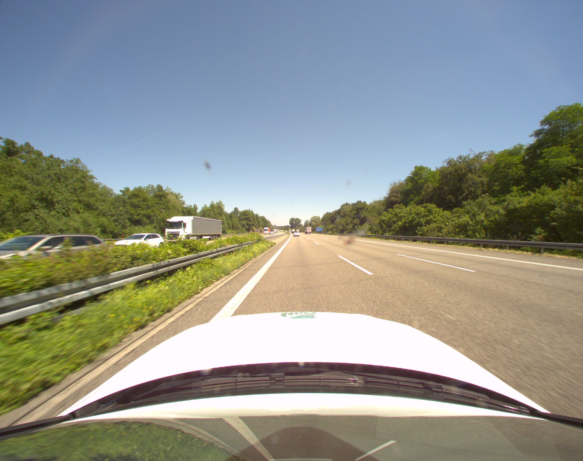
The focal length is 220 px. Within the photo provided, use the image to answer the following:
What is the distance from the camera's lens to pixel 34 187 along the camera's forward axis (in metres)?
22.7

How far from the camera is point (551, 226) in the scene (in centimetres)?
1521

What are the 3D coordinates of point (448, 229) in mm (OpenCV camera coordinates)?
(16513, 38, 23495)

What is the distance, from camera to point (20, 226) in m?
20.0

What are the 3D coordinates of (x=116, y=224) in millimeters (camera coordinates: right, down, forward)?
(-24446, -683, 29851)

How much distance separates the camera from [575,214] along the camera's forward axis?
13225mm

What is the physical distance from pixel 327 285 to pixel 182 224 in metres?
33.0

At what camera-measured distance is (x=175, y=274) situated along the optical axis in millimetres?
6410

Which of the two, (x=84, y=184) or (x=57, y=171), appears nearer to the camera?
(x=57, y=171)

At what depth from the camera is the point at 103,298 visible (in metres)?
3.89

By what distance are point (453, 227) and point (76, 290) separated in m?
27.9

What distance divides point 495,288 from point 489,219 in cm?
1929

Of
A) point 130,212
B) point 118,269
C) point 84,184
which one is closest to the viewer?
point 118,269

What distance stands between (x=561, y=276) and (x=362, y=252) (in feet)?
28.9

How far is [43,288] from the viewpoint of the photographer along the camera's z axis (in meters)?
2.98

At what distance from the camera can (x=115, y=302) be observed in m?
3.58

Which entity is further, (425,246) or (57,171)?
(57,171)

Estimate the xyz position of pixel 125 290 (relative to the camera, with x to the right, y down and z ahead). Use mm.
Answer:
(-3553, 1268, 4558)

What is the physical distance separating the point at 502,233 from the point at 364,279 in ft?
61.7

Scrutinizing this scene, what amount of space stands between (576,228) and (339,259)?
1477 cm

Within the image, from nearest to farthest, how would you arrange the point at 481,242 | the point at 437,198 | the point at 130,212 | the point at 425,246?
the point at 481,242 < the point at 425,246 < the point at 130,212 < the point at 437,198

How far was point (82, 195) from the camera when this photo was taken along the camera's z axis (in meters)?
29.0

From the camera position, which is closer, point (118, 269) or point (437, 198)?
point (118, 269)
